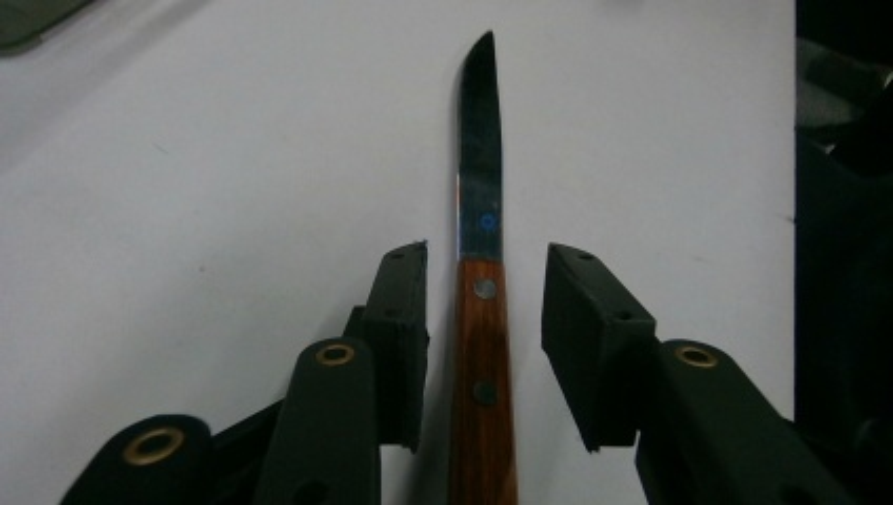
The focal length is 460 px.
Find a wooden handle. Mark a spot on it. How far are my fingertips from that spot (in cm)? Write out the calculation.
Where the fingertips would meet: at (485, 282), depth ≈ 11.4 cm
Wooden handle: at (481, 447), depth ≈ 9.9 cm
Ahead = object depth − fingertip depth = 9.9 − 11.4 = -1.5 cm
Right of the fingertips ≈ -0.2 cm
Down from the fingertips ≈ 3.5 cm
Straight-line distance = √(ahead² + right² + down²) = √((-1.5)² + (-0.2)² + 3.5²) = 3.8 cm
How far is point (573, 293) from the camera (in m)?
0.08
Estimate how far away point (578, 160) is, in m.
0.17
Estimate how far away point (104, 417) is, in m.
0.10
